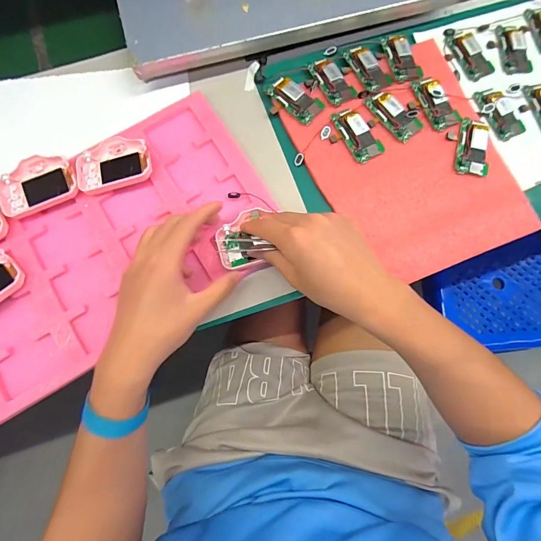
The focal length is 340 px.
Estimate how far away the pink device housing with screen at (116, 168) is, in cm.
39.3
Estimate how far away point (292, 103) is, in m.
0.413
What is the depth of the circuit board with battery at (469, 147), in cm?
40.5
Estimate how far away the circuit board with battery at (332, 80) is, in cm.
42.4
